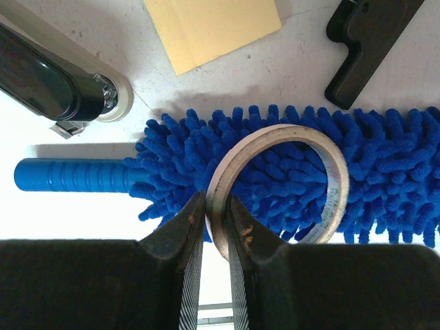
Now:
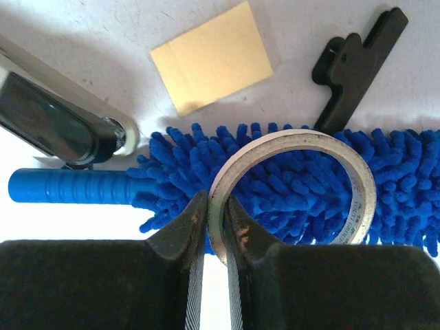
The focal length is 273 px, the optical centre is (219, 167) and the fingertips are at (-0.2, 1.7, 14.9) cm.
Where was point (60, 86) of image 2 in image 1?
[47, 39]
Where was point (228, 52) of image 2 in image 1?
[231, 0]
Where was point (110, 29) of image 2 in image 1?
out of view
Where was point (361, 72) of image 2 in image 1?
[385, 26]
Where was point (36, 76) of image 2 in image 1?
[19, 25]
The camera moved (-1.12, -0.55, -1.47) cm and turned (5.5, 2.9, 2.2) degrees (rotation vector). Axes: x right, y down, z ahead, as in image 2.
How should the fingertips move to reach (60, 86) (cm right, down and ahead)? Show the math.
In image 1: (47, 39)
Lens distortion: small
With the camera's turn undone = (47, 39) rotated by (-5.5, -2.9, -2.2) degrees = (30, 73)
Parallax in x = 30 - 60 = -30 px
Pixels from centre = 30 - 219 = -189 px
Depth = (focal length × move right - pixels from centre × move ahead) / parallax = (273 × (-1.12) - (-189) × (-1.47)) / (-30) = (-305.76 - 277.83) / (-30) = -583.59 / (-30) = 19.5 cm
Right of the camera = (x - centre x) × depth / focal length = (60 - 219) × 19.5 / 273 = -11.4 cm
Down from the camera = (y - centre y) × depth / focal length = (86 - 167) × 19.5 / 273 = -5.8 cm
From the fingertips = (right, down, depth) - fingertips = (-11.4, -5.8, 19.5) - (-0.2, 1.7, 14.9) = (-11.2, -7.5, 4.6) cm
Between the fingers? no
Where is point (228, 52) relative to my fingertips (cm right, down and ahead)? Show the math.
In image 1: (231, 0)
Lens distortion: small
With the camera's turn undone = (231, 0) rotated by (-5.5, -2.9, -2.2) degrees = (211, 34)
Parallax in y = 34 - 52 = -18 px
Pixels from centre = 34 - 167 = -133 px
Depth = (focal length × move down - pixels from centre × move ahead) / parallax = (273 × (-0.55) - (-133) × (-1.47)) / (-18) = (-150.15 - 195.51) / (-18) = -345.66 / (-18) = 19.2 cm
Right of the camera = (x - centre x) × depth / focal length = (228 - 219) × 19.2 / 273 = 0.6 cm
Down from the camera = (y - centre y) × depth / focal length = (52 - 167) × 19.2 / 273 = -8.1 cm
From the fingertips = (right, down, depth) - fingertips = (0.6, -8.1, 19.2) - (-0.2, 1.7, 14.9) = (0.8, -9.8, 4.3) cm
Between the fingers? no
